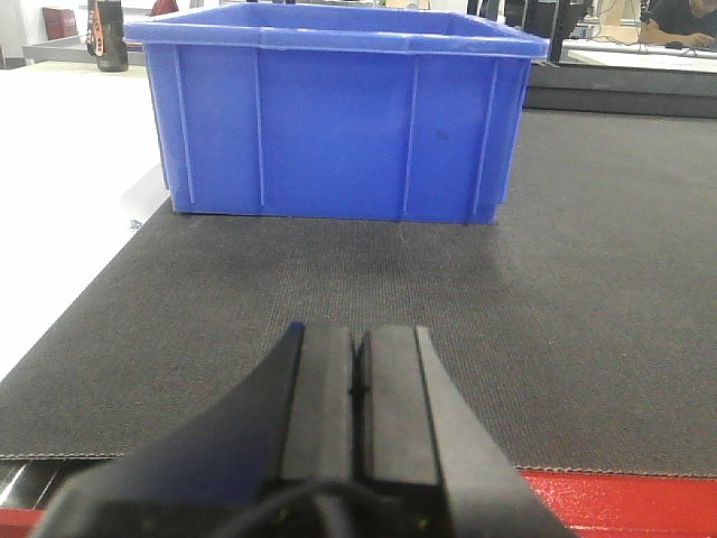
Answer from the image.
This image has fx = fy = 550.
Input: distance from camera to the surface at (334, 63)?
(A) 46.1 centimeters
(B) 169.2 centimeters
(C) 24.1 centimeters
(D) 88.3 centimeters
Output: A
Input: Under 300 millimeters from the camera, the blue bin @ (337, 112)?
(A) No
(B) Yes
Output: A
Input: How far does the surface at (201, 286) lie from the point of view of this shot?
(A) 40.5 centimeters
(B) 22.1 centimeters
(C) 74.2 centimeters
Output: A
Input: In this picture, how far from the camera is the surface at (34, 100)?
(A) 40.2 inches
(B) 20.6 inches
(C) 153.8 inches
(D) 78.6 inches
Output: A
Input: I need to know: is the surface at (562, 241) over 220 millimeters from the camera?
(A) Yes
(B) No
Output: A
